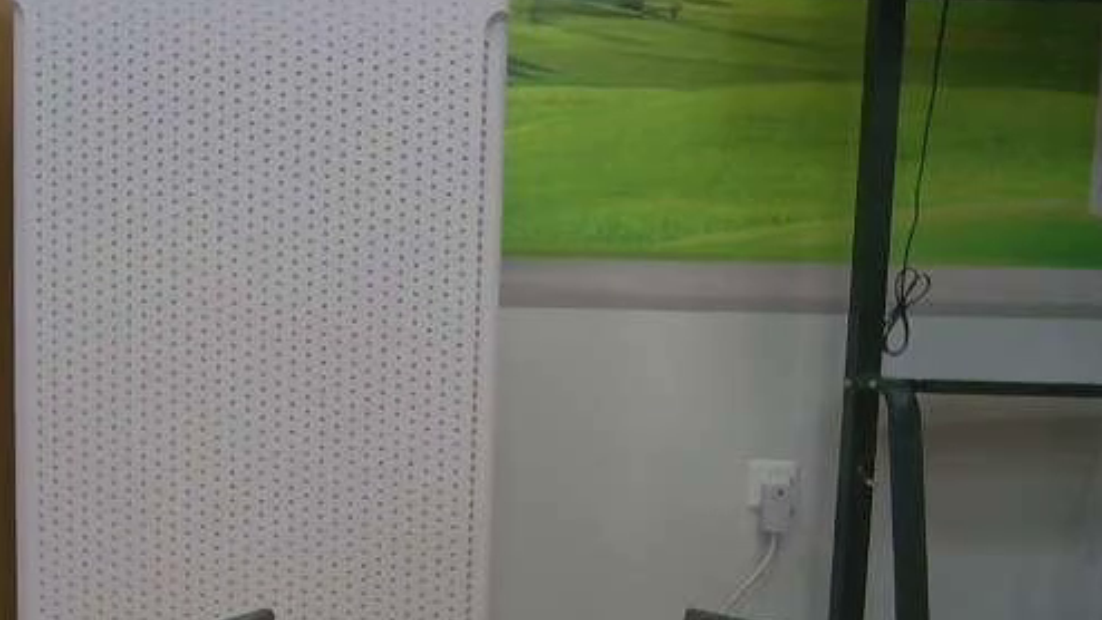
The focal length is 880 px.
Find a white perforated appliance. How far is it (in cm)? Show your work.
Location: (262, 121)
Edge pixels: (18, 370), (489, 370)
Apparent size = 489 − 18 = 471 px
Real size ≈ 53.8 cm
Distance = focal length × real size / apparent size = 880 × 53.8 / 471 = 100.5 cm
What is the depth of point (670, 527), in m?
1.547
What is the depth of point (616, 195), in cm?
149.7
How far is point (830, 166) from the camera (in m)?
1.488
